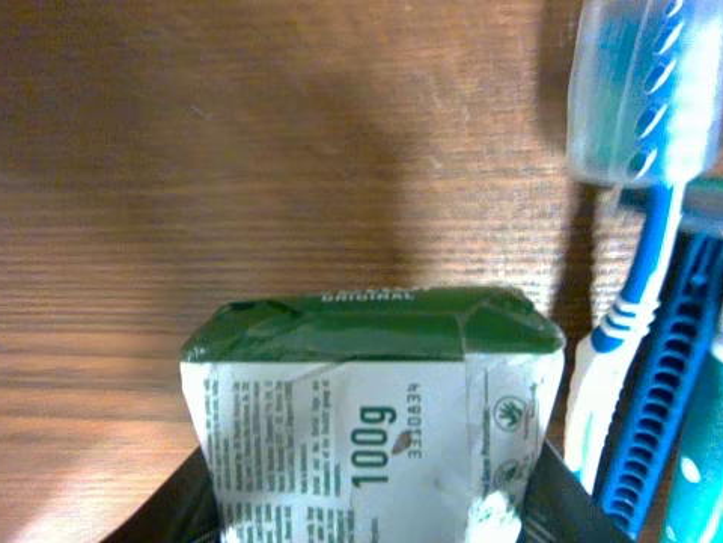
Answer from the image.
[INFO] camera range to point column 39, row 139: 110 millimeters
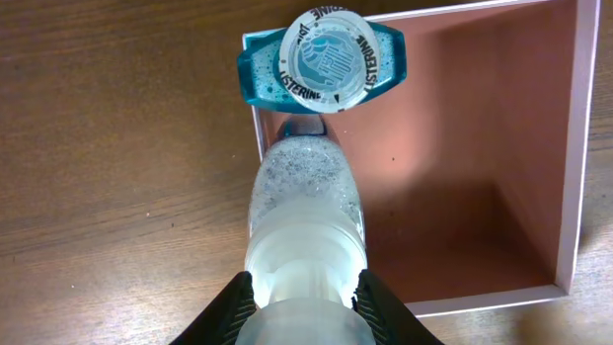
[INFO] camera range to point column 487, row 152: 281 millimeters
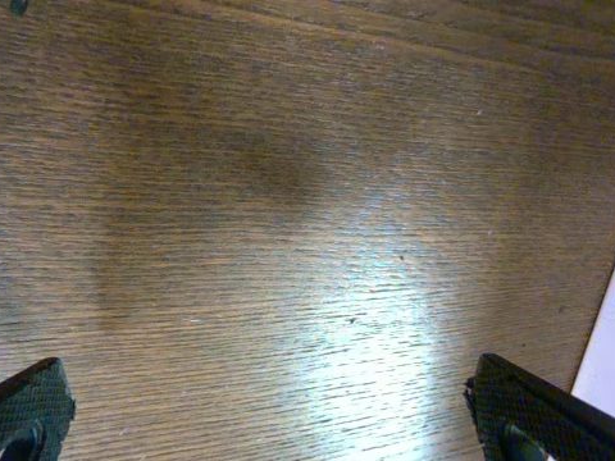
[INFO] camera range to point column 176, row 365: 120 millimeters
